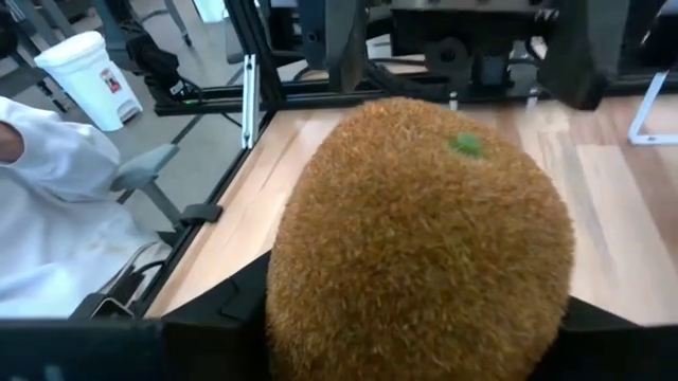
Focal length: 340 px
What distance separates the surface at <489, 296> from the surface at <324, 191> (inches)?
1.3
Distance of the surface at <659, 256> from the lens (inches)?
11.8
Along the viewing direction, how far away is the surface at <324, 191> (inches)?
2.4
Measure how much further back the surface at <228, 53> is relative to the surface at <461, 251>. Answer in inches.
24.7
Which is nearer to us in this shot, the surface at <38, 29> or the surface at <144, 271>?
surface at <144, 271>
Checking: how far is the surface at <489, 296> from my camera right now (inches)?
2.1
